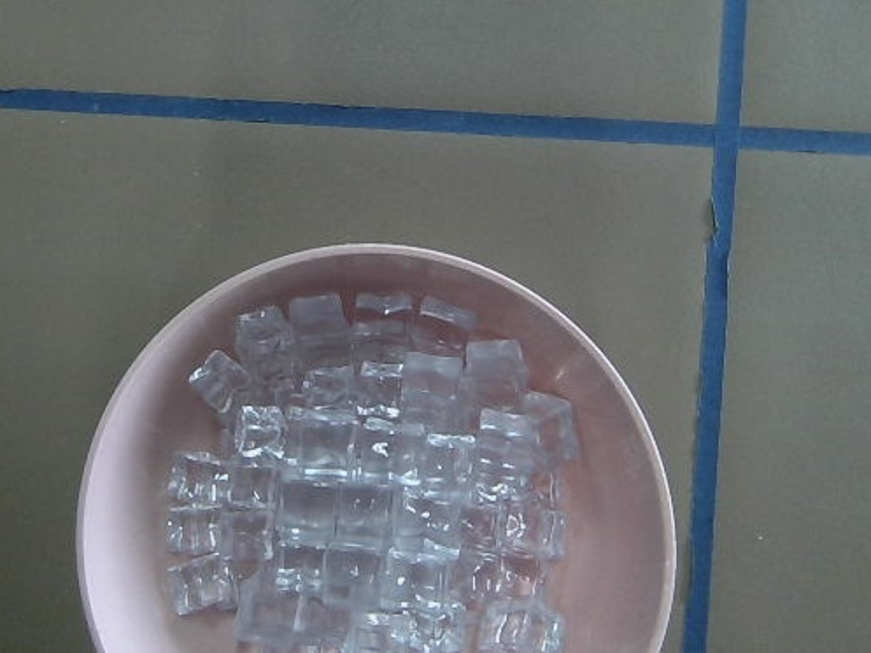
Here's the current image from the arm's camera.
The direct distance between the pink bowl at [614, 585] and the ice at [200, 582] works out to 16.1cm.
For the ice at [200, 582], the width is 2.6cm.
